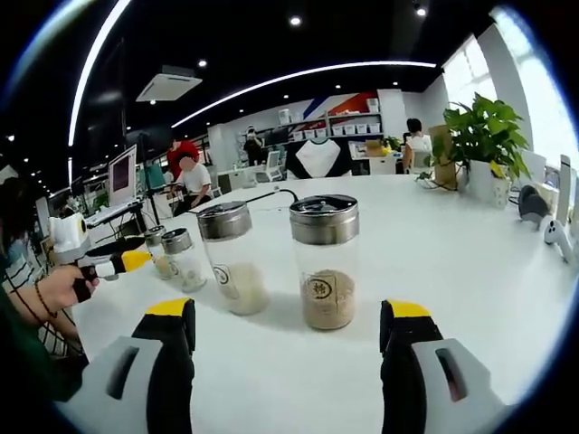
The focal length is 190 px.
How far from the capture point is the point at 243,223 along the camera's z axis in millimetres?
175

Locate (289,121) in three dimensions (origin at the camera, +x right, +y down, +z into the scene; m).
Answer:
(0.038, -2.658, 4.868)

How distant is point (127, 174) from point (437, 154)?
1307 mm

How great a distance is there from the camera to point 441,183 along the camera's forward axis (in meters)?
0.573

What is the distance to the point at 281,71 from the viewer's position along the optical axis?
314.0cm

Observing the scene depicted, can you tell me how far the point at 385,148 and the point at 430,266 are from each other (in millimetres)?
2744

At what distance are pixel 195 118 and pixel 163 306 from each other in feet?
21.520

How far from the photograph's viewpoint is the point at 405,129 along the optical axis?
12.357 feet

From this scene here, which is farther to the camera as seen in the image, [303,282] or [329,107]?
[329,107]

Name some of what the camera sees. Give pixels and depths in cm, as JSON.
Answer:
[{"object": "taller jar", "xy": [325, 260], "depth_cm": 13.2}]

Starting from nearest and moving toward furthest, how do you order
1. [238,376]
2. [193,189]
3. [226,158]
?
[238,376]
[193,189]
[226,158]

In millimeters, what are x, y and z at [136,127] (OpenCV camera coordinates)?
(-3481, -2044, 2990)

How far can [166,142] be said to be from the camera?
1664 mm

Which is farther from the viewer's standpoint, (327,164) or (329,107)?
(329,107)

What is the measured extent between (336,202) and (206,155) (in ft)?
21.477

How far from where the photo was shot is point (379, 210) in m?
0.450

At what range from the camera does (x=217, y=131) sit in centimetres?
544.6

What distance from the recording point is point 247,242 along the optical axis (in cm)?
18.0
